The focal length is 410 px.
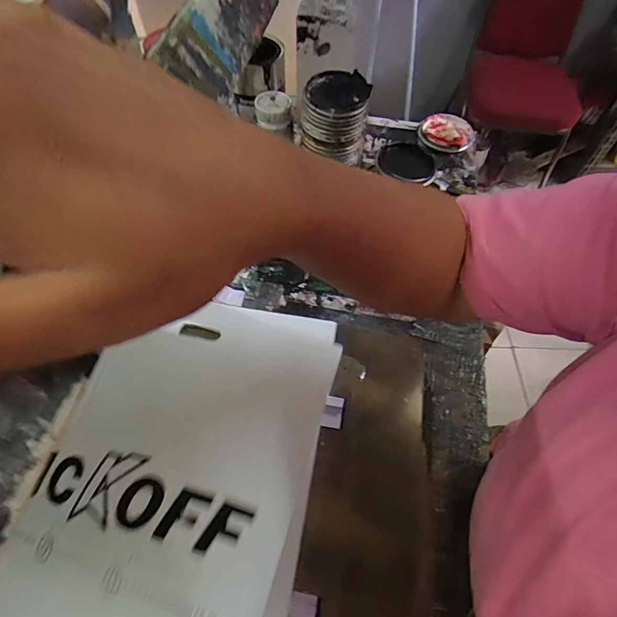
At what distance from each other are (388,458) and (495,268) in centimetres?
30.7

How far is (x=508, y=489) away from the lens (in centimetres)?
33.4

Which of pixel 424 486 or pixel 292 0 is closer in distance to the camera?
pixel 424 486

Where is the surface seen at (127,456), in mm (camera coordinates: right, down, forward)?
(-170, 139, 386)

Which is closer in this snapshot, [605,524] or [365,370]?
[605,524]

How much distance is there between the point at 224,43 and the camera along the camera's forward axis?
208 millimetres

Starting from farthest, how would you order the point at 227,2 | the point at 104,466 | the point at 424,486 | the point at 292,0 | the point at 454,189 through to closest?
the point at 454,189 → the point at 292,0 → the point at 424,486 → the point at 104,466 → the point at 227,2

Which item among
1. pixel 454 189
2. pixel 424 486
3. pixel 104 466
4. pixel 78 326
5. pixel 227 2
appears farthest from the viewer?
pixel 454 189

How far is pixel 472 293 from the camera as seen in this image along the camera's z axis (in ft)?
0.98

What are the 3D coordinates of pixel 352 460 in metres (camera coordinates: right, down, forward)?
(0.054, 0.185, 0.500)

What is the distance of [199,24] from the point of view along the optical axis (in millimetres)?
196

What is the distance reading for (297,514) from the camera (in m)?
0.42

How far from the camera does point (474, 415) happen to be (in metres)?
0.52

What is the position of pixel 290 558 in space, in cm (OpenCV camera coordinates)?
(-1.8, 24.6, 40.6)

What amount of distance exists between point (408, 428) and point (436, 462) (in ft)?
0.17

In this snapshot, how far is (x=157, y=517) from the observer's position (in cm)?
34.2

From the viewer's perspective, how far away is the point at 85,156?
0.10m

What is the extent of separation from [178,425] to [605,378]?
0.35m

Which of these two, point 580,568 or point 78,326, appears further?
point 580,568

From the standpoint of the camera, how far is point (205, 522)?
33.3 centimetres

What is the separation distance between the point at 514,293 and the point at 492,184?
6.323 ft

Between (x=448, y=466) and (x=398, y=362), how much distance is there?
0.14 meters

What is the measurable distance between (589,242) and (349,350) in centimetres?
35.1
